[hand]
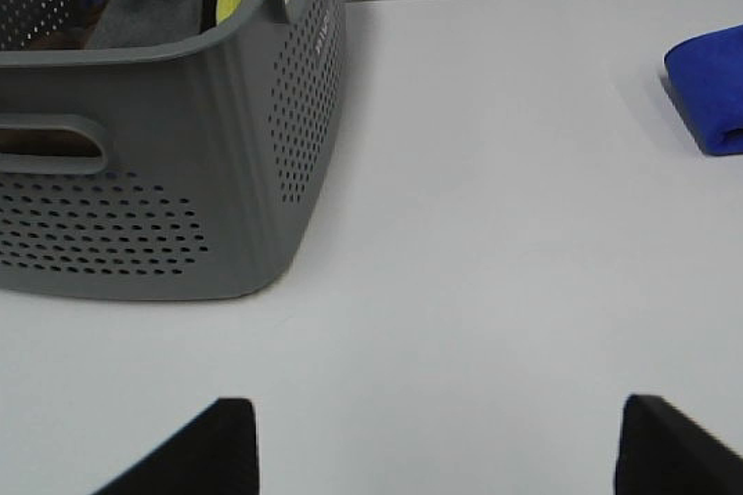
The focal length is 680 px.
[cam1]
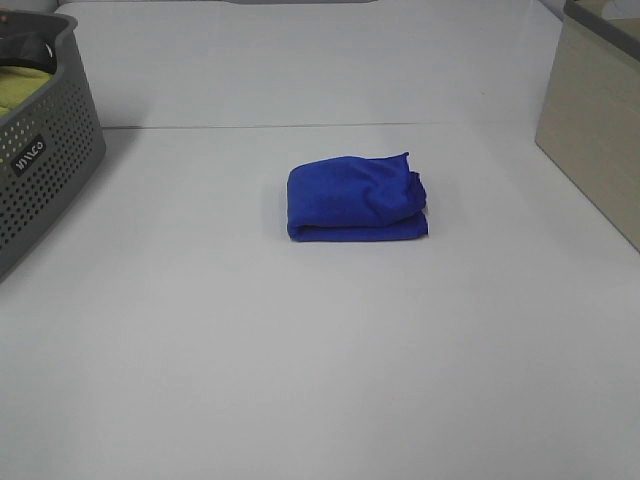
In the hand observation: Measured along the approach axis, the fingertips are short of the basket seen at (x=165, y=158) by 23.9 cm.
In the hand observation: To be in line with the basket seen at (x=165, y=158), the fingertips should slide 13.2 cm left.
